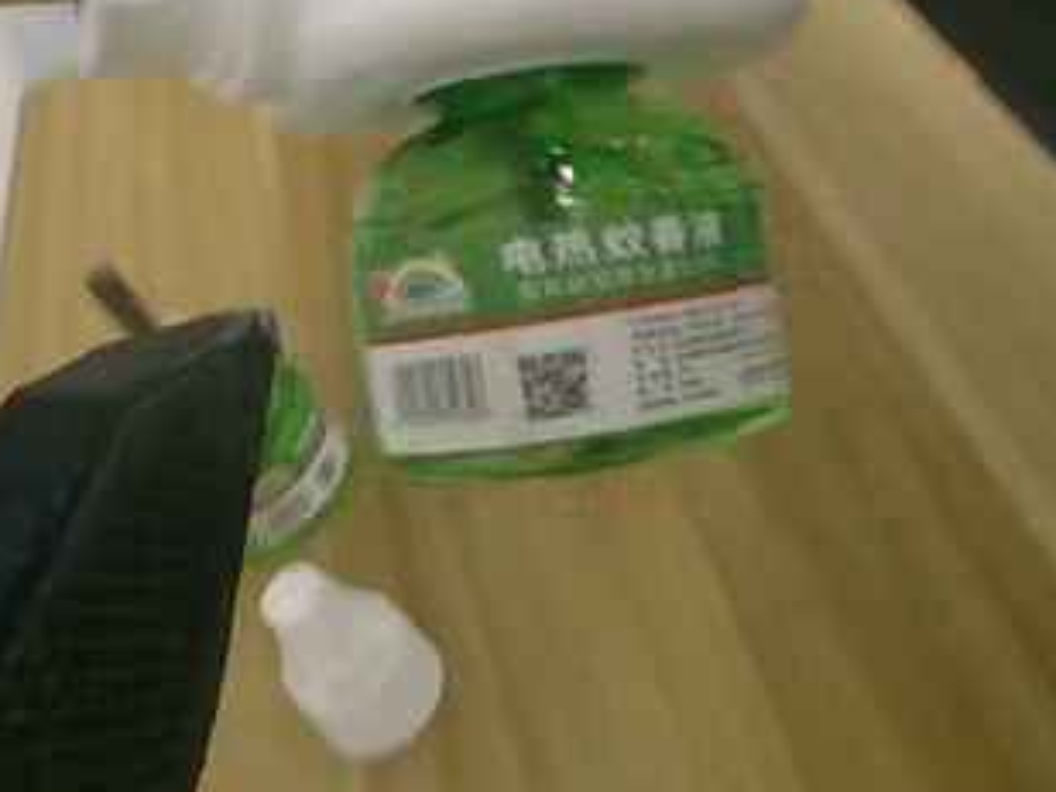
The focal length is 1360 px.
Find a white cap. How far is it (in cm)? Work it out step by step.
Location: (365, 673)
Edges: (295, 705), (392, 608)
Apparent size = √((392 − 295)² + (705 − 608)²) = 137 px
Physical size ≈ 2.4 cm
Depth = focal length × physical size ÷ apparent size = 1360 × 2.4 ÷ 137 = 23.8 cm
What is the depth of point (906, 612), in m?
0.248
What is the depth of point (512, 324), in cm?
11.3
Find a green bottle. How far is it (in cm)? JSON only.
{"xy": [564, 269], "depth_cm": 11.2}
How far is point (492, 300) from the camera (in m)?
0.113
